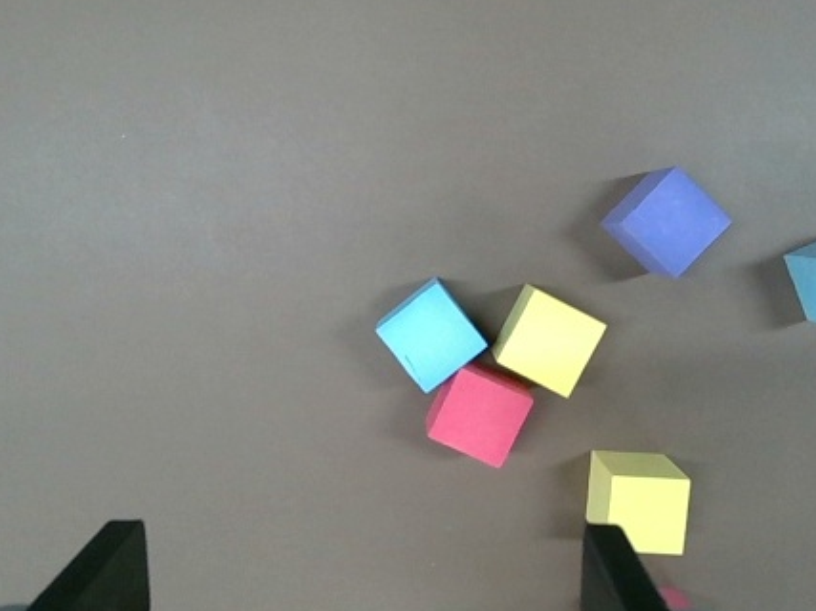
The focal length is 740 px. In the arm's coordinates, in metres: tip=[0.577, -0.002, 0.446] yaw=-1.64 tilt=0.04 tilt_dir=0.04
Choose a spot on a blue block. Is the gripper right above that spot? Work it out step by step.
Blue block: at (429, 331)
Where the gripper would land: (401, 350)
Gap right in the picture ≈ 0.021 m
Gap up in the picture ≈ 0.014 m
Picture right, in the arm's axes = (cos(yaw), sin(yaw)) = (cos(-1.64), sin(-1.64)) = (-0.069, -0.998)
Picture up, in the arm's axes = (-sin(yaw), cos(yaw)) = (0.998, -0.069)
Move = gap right * picture right + gap up * picture up = 0.021 * (-0.069, -0.998) + 0.014 * (0.998, -0.069) = (0.013, -0.022) m
Target = tip + move = (0.577, -0.002) + (0.013, -0.022) = (0.590, -0.024) m
Distance to move = sqrt(0.013^2 + (-0.022)^2) = 0.026 m
Lined up (within 0.02 m)? 0.026 >= 0.02, so no
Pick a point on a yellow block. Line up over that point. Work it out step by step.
Yellow block: at (547, 340)
Where the gripper would land: (401, 350)
Gap right in the picture ≈ 0.109 m
Gap up in the picture ≈ 0.007 m
Picture right, in the arm's axes = (cos(yaw), sin(yaw)) = (cos(-1.64), sin(-1.64)) = (-0.069, -0.998)
Picture up, in the arm's axes = (-sin(yaw), cos(yaw)) = (0.998, -0.069)
Move = gap right * picture right + gap up * picture up = 0.109 * (-0.069, -0.998) + 0.007 * (0.998, -0.069) = (-0.001, -0.109) m
Target = tip + move = (0.577, -0.002) + (-0.001, -0.109) = (0.576, -0.111) m
Distance to move = sqrt((-0.001)^2 + (-0.109)^2) = 0.109 m
Lined up before moving (within 0.02 m)? 0.109 >= 0.02, so no
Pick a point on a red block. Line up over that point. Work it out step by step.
Red block: at (478, 409)
Where the gripper would land: (401, 350)
Gap right in the picture ≈ 0.057 m
Gap up in the picture ≈ -0.045 m
Picture right, in the arm's axes = (cos(yaw), sin(yaw)) = (cos(-1.64), sin(-1.64)) = (-0.069, -0.998)
Picture up, in the arm's axes = (-sin(yaw), cos(yaw)) = (0.998, -0.069)
Move = gap right * picture right + gap up * picture up = 0.057 * (-0.069, -0.998) + (-0.045) * (0.998, -0.069) = (-0.049, -0.054) m
Target = tip + move = (0.577, -0.002) + (-0.049, -0.054) = (0.528, -0.056) m
Distance to move = sqrt((-0.049)^2 + (-0.054)^2) = 0.073 m
Lined up before moving (within 0.02 m)? 0.073 >= 0.02, so no
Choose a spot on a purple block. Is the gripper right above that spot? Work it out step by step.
Purple block: at (665, 222)
Where the gripper would land: (401, 350)
Gap right in the picture ≈ 0.197 m
Gap up in the picture ≈ 0.093 m
Picture right, in the arm's axes = (cos(yaw), sin(yaw)) = (cos(-1.64), sin(-1.64)) = (-0.069, -0.998)
Picture up, in the arm's axes = (-sin(yaw), cos(yaw)) = (0.998, -0.069)
Move = gap right * picture right + gap up * picture up = 0.197 * (-0.069, -0.998) + 0.093 * (0.998, -0.069) = (0.079, -0.203) m
Target = tip + move = (0.577, -0.002) + (0.079, -0.203) = (0.656, -0.205) m
Distance to move = sqrt(0.079^2 + (-0.203)^2) = 0.218 m
Lined up (within 0.02 m)? 0.218 >= 0.02, so no
